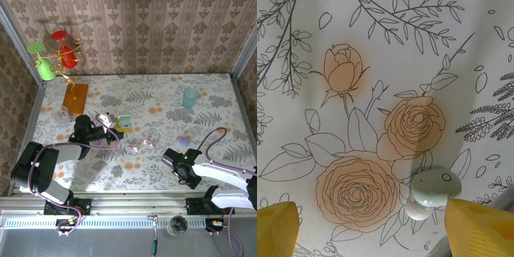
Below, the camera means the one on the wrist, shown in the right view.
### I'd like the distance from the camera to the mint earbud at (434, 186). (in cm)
~9.8 cm

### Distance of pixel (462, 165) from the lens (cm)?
~11.2 cm

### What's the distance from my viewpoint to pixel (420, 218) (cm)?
~10.5 cm

